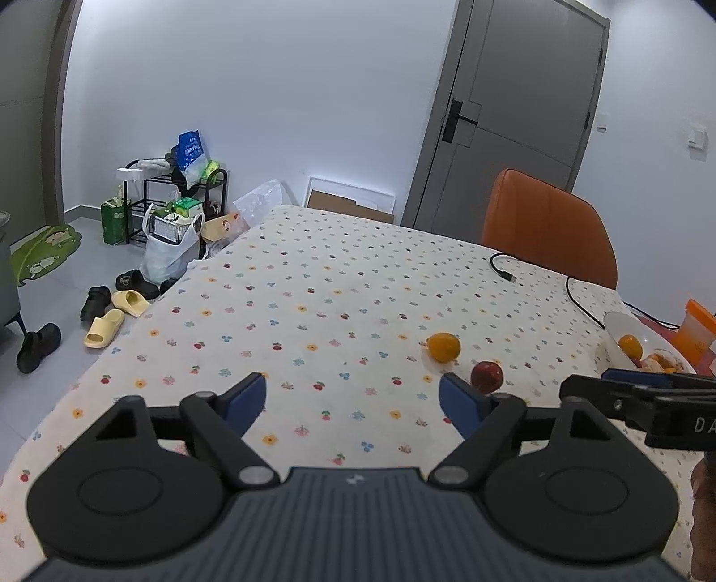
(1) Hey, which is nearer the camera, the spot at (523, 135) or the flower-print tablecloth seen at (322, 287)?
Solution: The flower-print tablecloth seen at (322, 287).
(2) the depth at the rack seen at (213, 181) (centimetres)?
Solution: About 158.2 cm.
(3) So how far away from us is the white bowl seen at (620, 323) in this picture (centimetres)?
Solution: About 35.2 cm.
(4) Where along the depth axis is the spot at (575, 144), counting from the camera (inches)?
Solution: About 54.9 in.
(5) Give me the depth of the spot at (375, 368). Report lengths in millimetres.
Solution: About 241 mm.
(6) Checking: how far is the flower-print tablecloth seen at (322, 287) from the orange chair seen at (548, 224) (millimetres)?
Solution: About 657 mm.
